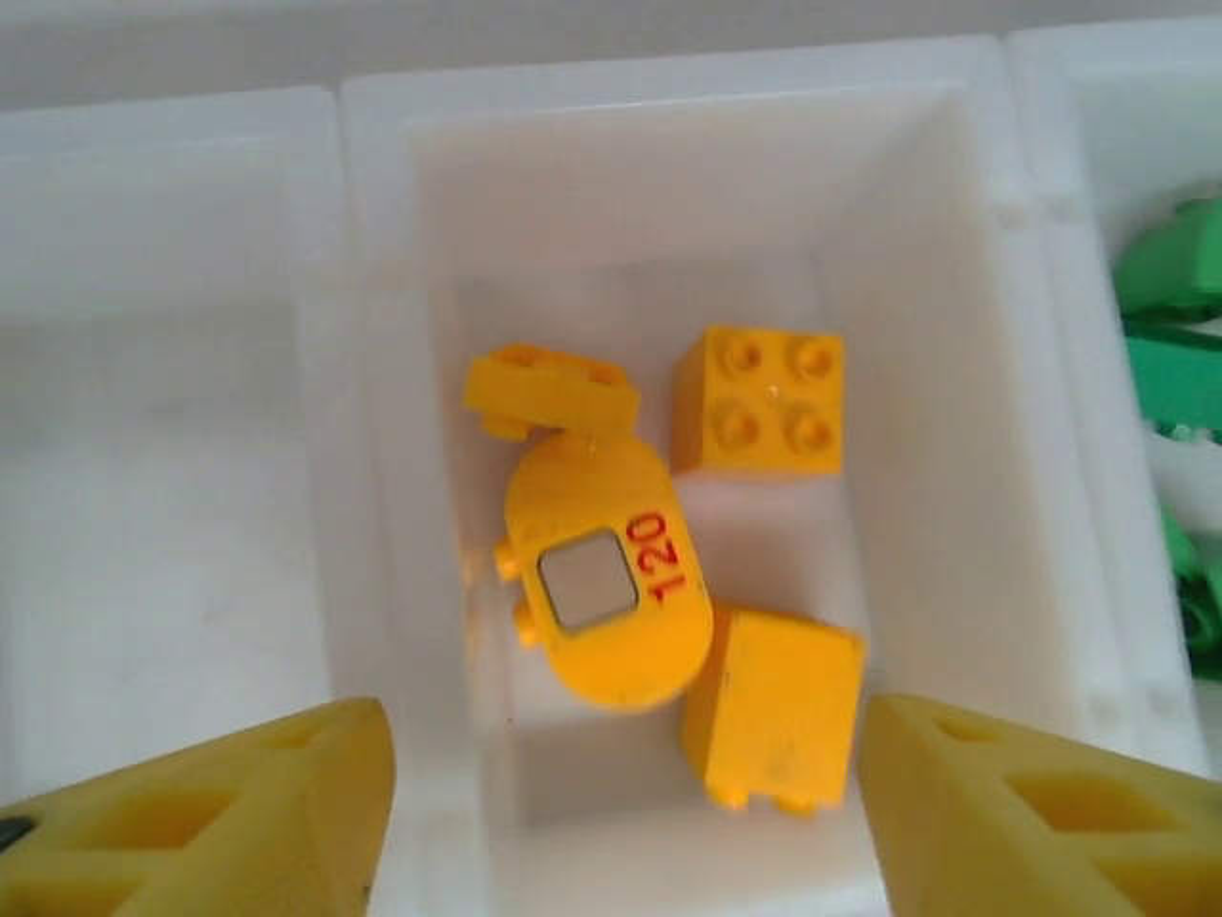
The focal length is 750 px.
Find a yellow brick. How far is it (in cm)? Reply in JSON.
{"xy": [608, 575], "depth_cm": 16.6}
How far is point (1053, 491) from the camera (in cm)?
13.3
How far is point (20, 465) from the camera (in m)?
0.18
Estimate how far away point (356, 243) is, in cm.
12.6
